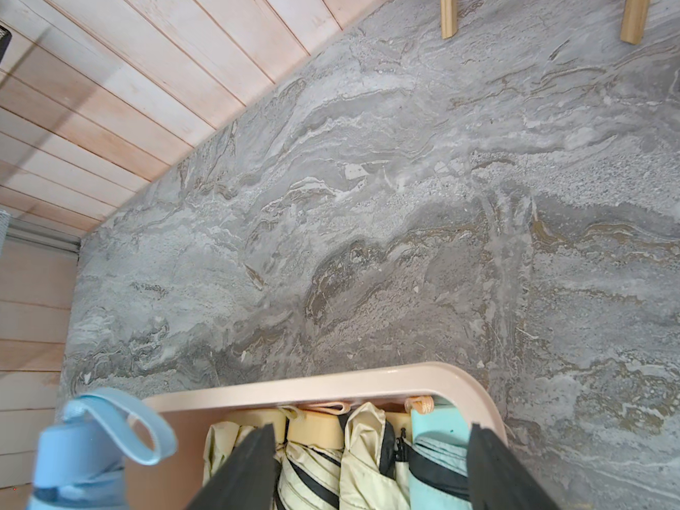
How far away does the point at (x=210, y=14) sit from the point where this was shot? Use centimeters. Maybe 49.8 cm.
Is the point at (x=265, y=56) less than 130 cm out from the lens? Yes
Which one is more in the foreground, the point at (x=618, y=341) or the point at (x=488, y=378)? The point at (x=618, y=341) is nearer.
